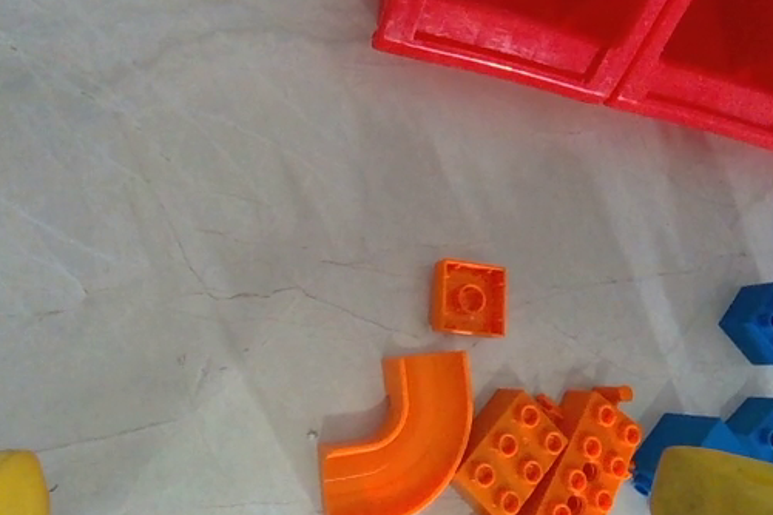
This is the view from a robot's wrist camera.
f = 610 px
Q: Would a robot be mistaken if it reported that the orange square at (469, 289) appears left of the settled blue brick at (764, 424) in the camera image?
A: no
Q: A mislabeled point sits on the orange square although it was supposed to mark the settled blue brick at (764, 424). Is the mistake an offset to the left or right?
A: left
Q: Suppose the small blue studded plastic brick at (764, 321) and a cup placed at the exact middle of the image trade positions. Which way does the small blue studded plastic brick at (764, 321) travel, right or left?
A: left
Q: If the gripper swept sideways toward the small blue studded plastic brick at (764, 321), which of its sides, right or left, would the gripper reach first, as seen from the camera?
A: left
